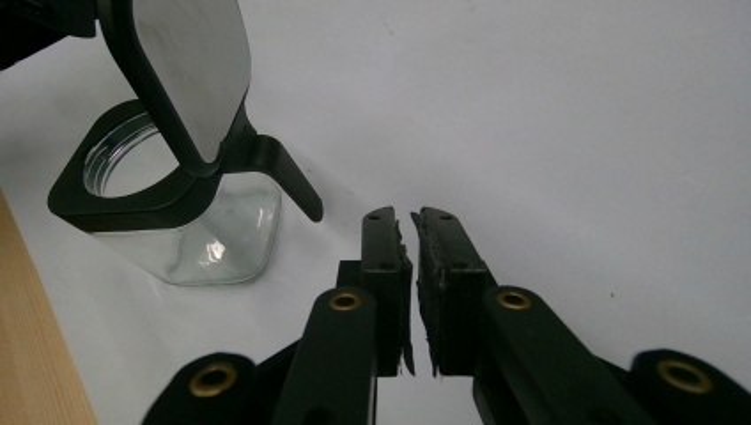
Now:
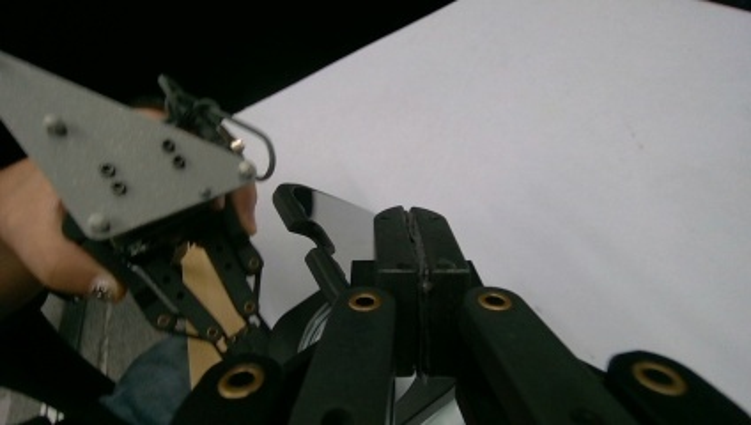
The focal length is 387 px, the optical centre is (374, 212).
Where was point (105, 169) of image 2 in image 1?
out of view
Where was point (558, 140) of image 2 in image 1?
[330, 36]
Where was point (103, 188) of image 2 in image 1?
out of view
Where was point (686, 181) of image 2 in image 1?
[423, 48]
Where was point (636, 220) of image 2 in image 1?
[387, 83]
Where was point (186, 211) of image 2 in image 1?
out of view
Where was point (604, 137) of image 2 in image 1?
[366, 27]
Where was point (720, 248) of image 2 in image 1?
[443, 90]
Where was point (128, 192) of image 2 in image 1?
out of view
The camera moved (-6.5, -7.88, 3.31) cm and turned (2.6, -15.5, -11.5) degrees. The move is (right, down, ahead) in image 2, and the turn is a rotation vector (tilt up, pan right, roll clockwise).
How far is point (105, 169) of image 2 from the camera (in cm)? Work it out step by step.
Same point in image 1: out of view, so can't triangulate
Depth ≈ 13.4 cm
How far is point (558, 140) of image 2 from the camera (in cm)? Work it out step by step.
Same point in image 1: (330, 36)
Lens distortion: small
With the camera's turn undone = (330, 36) rotated by (-2.6, 15.5, 11.5) degrees = (469, 59)
Parallax in x = 469 − 558 = -89 px
Pixels from centre = 469 − 374 = 95 px
Depth = (focal length × move right − pixels from centre × move ahead) ÷ parallax = (387 × (-6.5) − 95 × 3.31) ÷ (-89) = (-2515.5 − 314.45) ÷ (-89) = -2829.95 ÷ (-89) = 31.8 cm
